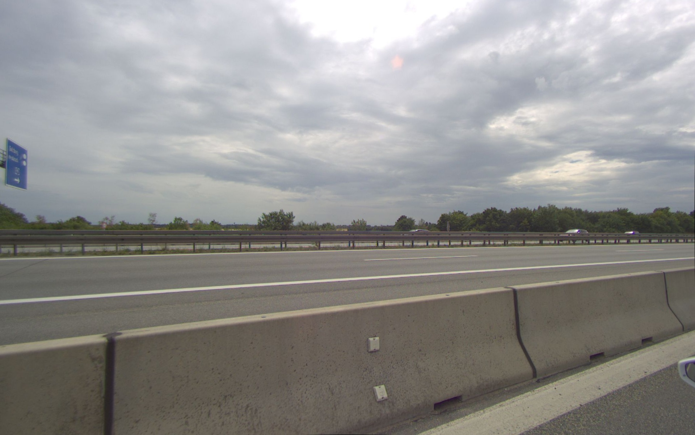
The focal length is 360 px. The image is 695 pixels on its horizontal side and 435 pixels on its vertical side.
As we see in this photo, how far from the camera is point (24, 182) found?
1484 inches

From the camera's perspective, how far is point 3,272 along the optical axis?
348 inches

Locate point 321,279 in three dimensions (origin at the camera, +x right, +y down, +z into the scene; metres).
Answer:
(-0.70, 1.39, 8.63)

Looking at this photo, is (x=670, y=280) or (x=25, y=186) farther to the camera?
(x=25, y=186)

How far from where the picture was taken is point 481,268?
11008mm

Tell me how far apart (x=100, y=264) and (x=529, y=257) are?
15.4 meters

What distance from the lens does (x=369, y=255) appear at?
14145 millimetres

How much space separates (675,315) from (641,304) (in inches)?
32.5

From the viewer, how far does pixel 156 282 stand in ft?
25.6

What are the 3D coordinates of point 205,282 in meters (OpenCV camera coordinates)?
(-3.31, 1.37, 8.13)

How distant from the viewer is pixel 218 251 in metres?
14.6

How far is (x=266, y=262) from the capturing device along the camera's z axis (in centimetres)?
1142

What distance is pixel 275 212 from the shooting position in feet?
170

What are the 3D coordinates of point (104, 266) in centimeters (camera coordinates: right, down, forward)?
(-682, 123, 990)

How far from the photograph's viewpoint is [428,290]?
7.53 meters

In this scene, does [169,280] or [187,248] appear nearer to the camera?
[169,280]

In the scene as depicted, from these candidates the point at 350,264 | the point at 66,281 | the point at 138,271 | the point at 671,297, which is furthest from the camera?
the point at 350,264

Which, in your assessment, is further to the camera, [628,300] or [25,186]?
[25,186]

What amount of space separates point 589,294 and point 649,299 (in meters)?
1.64

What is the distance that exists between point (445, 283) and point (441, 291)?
0.80 meters

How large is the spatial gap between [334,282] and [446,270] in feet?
12.4

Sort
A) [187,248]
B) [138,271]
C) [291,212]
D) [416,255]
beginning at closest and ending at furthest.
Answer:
[138,271], [416,255], [187,248], [291,212]

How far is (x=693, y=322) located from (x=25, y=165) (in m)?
51.7
